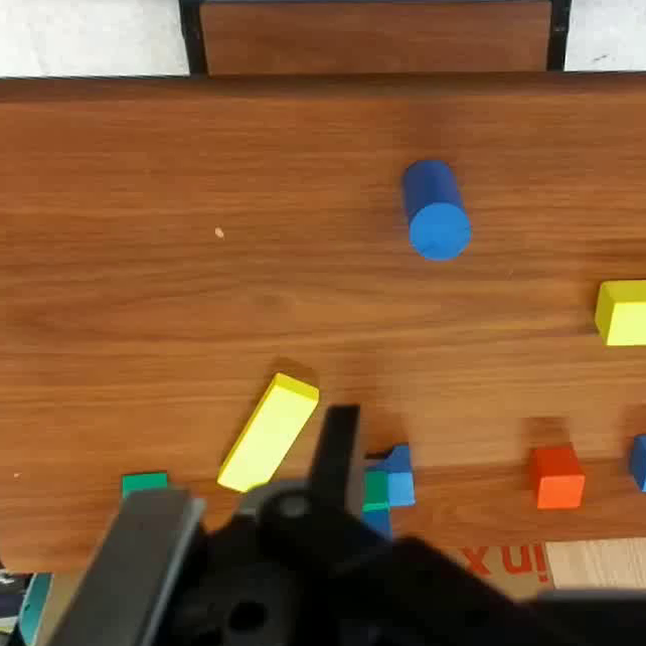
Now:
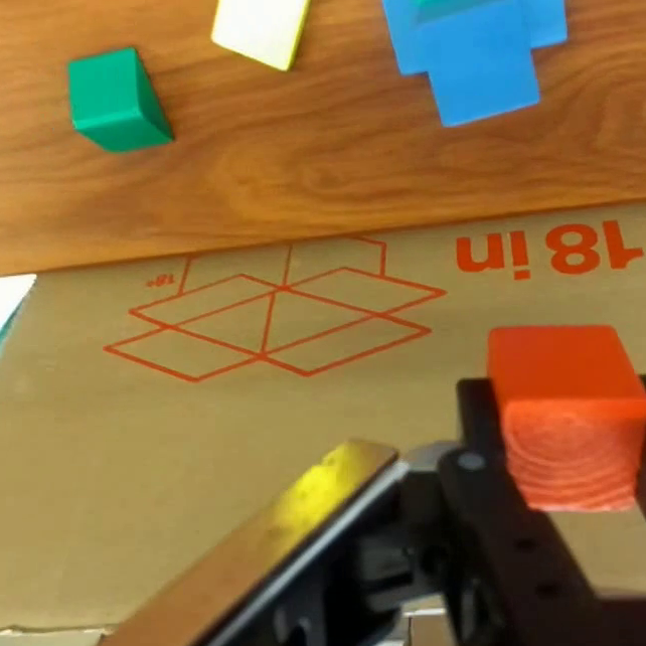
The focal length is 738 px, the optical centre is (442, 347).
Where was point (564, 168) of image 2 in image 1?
[411, 533]
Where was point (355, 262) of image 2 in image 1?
hidden
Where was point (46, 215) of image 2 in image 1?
[82, 543]
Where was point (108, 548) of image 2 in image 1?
out of view
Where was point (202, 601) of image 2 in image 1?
on the gripper
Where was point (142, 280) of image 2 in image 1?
hidden
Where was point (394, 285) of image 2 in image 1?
hidden
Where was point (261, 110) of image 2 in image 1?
[236, 501]
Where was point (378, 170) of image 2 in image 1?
hidden
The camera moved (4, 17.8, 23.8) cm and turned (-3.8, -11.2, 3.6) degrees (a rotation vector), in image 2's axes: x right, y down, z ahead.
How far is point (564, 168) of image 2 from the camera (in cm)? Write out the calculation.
Match in image 1: (411, 533)
Lens distortion: small
With the camera's turn undone = (411, 533) rotated by (3.8, 11.2, -3.6) degrees = (566, 481)
Parallax in y = 481 − 168 = 313 px
Pixels from centre = 481 − 347 = 134 px
Depth = (focal length × move down − pixels from centre × move ahead) ÷ parallax = (738 × 17.8 − 134 × 23.8) ÷ 313 = (13136.4 − 3189.2) ÷ 313 = 9947.2 ÷ 313 = 31.8 cm
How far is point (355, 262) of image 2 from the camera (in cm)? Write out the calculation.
Match in image 1: hidden, so can't triangulate
Depth ≈ 35.5 cm
